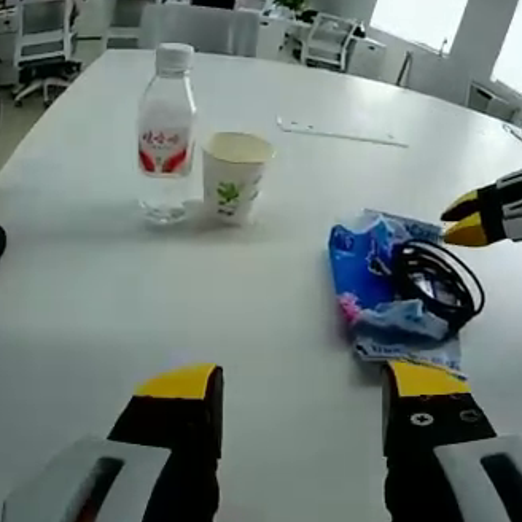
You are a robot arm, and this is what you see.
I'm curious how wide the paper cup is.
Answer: 5.9 centimeters.
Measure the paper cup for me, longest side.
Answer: 9.2 centimeters.
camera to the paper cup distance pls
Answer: 32.4 centimeters.
